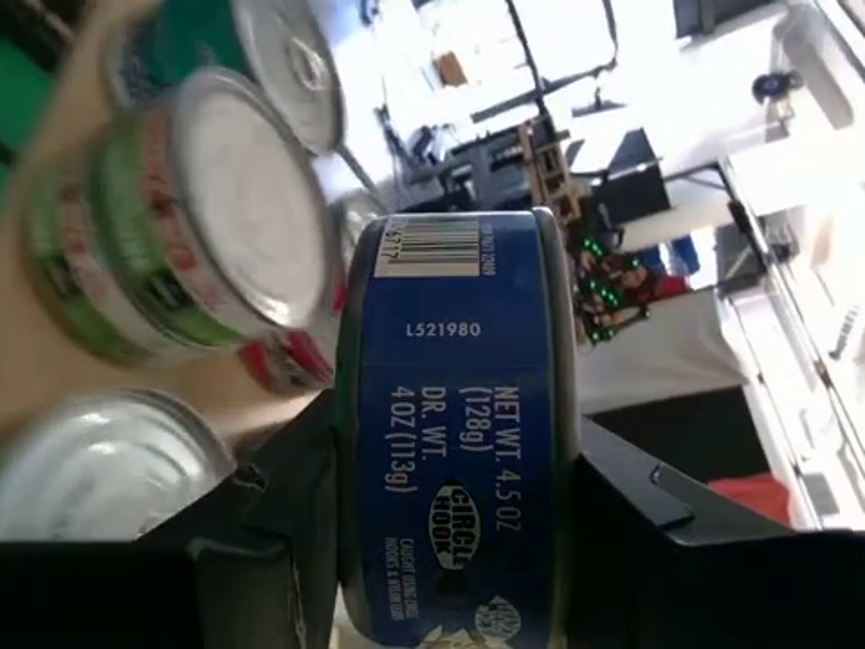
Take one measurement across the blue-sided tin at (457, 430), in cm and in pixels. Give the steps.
Real span ≈ 3.3 cm
Edges: (335, 434), (574, 428)
Apparent span = √((574 - 335)² + (434 - 428)²) = 239 px
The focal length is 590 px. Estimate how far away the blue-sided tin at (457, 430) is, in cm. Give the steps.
Depth = focal length · real span / apparent span = 590 · 3.3 / 239 = 8.1 cm
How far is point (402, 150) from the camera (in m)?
3.90
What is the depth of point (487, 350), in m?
0.08
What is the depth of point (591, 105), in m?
4.19
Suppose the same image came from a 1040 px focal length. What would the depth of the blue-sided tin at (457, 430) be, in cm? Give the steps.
Depth = focal length · real span / apparent span = 1040 · 3.3 / 239 = 14.4 cm
